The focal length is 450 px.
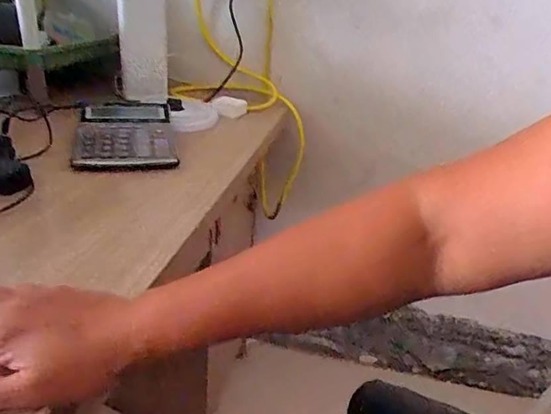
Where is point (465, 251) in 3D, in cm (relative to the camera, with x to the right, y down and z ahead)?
(12.4, 2.9, 29.5)

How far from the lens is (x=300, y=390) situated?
116.7 centimetres

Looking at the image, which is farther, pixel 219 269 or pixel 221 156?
pixel 221 156

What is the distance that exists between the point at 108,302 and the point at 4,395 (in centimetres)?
8.3

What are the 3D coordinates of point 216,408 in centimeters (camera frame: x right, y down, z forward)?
(-14.0, 48.0, 108.3)

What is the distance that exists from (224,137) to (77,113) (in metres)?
0.279

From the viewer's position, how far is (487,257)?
290mm

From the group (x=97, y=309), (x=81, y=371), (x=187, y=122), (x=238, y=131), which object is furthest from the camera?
(x=238, y=131)

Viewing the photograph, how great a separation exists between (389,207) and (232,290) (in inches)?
4.89

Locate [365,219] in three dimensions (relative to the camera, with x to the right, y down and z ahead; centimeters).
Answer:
(6.4, 0.9, 32.1)

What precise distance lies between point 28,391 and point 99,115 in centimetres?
52.9

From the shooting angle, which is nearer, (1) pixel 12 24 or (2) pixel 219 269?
(2) pixel 219 269

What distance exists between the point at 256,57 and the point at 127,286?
680 mm

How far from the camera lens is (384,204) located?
0.319 metres

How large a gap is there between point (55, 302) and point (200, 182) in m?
0.616

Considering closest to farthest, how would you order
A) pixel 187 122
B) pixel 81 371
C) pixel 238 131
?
pixel 81 371 → pixel 187 122 → pixel 238 131

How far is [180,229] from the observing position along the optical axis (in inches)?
39.61

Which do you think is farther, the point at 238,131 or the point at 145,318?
the point at 238,131

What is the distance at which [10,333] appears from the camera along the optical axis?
30.2cm

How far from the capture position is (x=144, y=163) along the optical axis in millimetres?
627

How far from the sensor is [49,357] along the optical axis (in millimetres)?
286

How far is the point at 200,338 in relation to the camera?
0.312 metres

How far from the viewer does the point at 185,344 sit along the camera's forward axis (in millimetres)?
309
